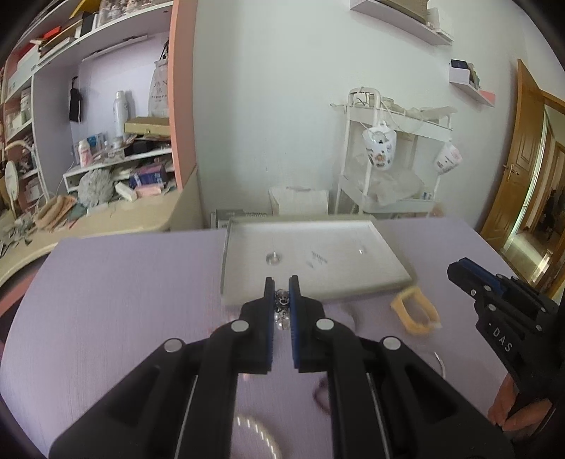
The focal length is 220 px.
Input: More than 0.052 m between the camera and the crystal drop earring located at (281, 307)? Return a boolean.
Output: true
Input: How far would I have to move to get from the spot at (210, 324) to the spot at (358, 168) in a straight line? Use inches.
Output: 26.6 in
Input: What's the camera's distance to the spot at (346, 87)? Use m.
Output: 0.699 m
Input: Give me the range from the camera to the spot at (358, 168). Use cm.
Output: 70.9 cm
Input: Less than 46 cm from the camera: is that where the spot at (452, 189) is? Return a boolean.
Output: false
